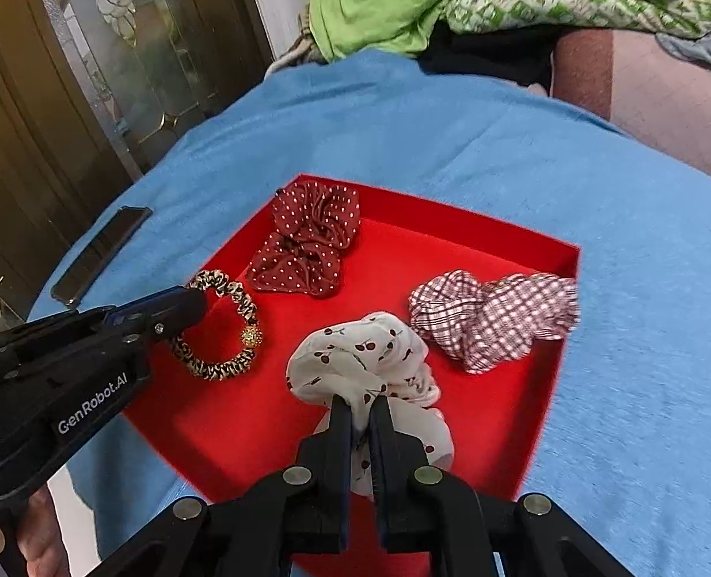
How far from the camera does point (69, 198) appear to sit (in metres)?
0.625

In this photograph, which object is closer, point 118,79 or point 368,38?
point 368,38

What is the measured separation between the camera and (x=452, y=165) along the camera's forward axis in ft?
1.102

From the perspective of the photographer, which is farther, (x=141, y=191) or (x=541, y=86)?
(x=541, y=86)

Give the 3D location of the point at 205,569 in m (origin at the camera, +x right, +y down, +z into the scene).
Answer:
(-0.030, 0.056, 0.049)

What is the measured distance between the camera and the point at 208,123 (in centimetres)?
54.5

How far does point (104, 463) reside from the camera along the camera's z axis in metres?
0.186

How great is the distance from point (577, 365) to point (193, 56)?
1.090 meters

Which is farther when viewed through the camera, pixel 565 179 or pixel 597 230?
pixel 565 179

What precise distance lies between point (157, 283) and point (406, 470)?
0.963 ft

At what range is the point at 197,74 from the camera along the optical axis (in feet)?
2.630

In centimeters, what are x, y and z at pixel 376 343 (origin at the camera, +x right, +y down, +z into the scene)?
(0.8, 2.2, 13.9)

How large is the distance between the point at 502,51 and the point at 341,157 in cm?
39.0

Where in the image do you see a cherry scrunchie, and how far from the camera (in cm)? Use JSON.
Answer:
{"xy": [360, 360], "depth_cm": 13.6}

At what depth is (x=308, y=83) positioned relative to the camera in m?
0.555

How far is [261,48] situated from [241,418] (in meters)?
1.130

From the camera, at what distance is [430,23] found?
505 mm

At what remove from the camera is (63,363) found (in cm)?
8.1
